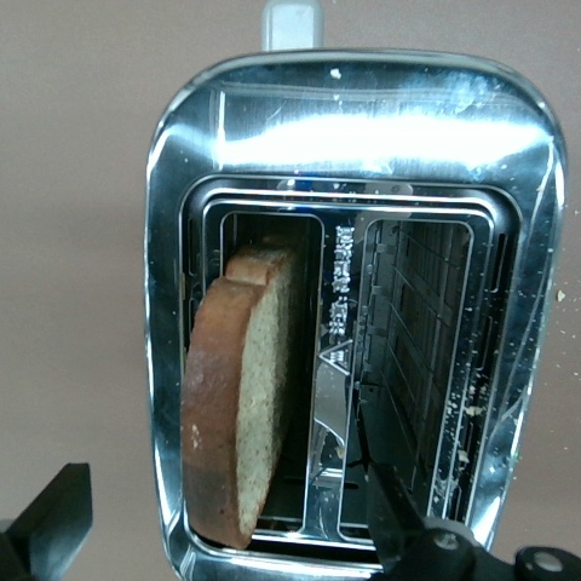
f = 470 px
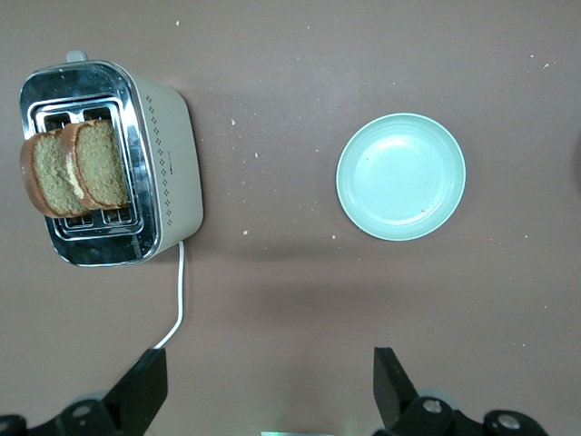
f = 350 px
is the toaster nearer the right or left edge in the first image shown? Right
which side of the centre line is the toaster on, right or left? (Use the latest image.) Left
